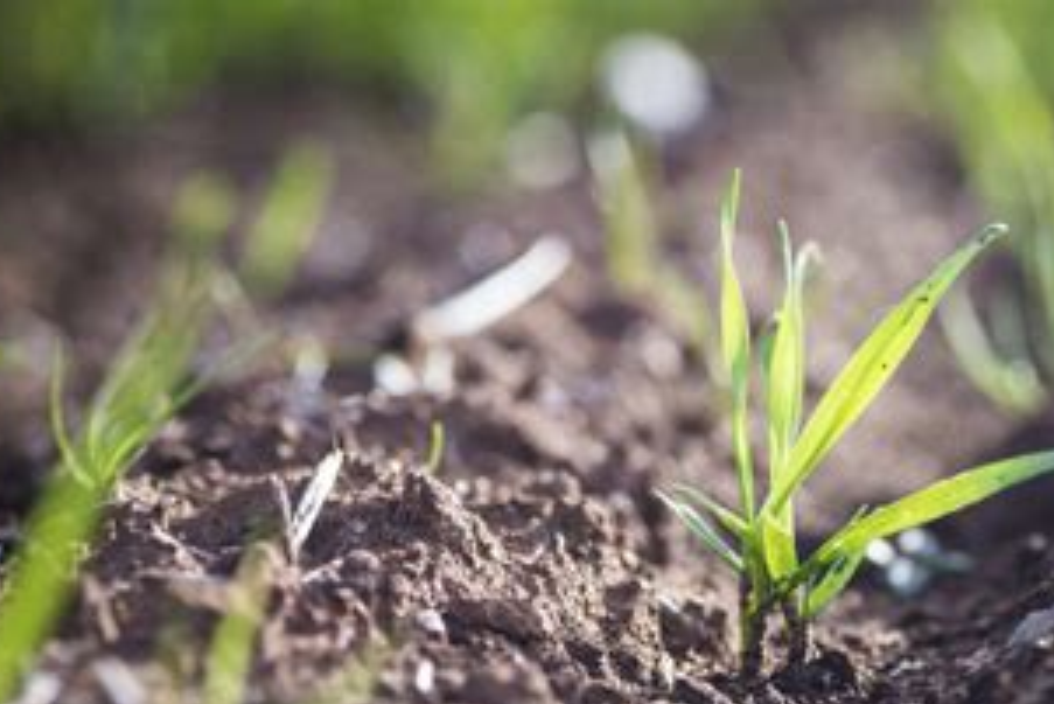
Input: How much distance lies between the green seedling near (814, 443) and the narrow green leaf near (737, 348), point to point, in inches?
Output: 0.9
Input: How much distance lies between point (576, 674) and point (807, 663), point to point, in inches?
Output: 2.0
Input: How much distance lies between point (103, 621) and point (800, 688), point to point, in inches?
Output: 5.2
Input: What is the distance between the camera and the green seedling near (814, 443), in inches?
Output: 17.9
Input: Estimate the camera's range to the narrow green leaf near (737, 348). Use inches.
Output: 18.1
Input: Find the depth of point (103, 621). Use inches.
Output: 16.7
